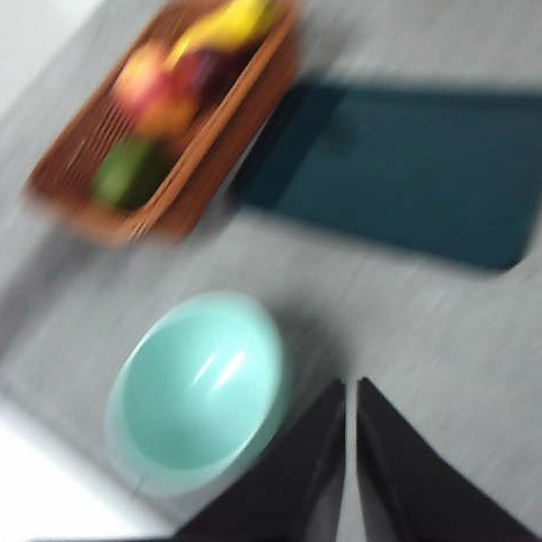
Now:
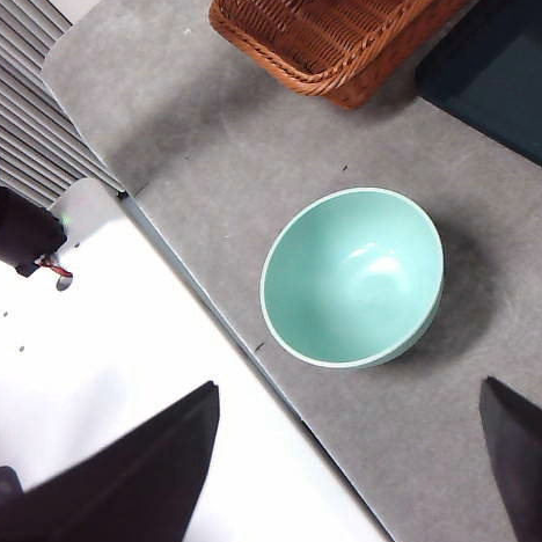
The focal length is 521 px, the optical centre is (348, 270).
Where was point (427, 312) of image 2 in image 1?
[268, 401]
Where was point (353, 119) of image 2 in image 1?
[186, 245]
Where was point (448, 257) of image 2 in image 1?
[292, 346]
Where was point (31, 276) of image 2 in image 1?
out of view
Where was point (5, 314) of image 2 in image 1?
out of view
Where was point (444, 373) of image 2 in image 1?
hidden
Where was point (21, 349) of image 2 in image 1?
out of view
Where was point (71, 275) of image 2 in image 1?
out of view
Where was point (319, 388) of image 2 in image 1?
hidden
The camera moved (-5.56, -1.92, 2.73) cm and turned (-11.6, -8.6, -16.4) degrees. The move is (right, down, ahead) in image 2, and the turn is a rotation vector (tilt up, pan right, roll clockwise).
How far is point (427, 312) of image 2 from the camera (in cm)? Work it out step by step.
Same point in image 1: (268, 401)
Lens distortion: small
With the camera's turn undone = (268, 401) rotated by (11.6, 8.6, 16.4) degrees = (330, 277)
Disparity in x = 330 - 427 = -97 px
Pixels from centre = 330 - 348 = -18 px
Depth = (focal length * move right - pixels from centre * move ahead) / disparity = (521 * (-5.56) - (-18) * 2.73) / (-97) = (-2896.76 - (-49.14)) / (-97) = -2847.62 / (-97) = 29.4 cm
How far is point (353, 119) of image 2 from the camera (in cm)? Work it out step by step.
Same point in image 1: (186, 245)
Lens distortion: small
With the camera's turn undone = (186, 245) rotated by (11.6, 8.6, 16.4) degrees = (292, 106)
Disparity in x = 292 - 353 = -61 px
Pixels from centre = 292 - 348 = -56 px
Depth = (focal length * move right - pixels from centre * move ahead) / disparity = (521 * (-5.56) - (-56) * 2.73) / (-61) = (-2896.76 - (-152.88)) / (-61) = -2743.88 / (-61) = 45.0 cm
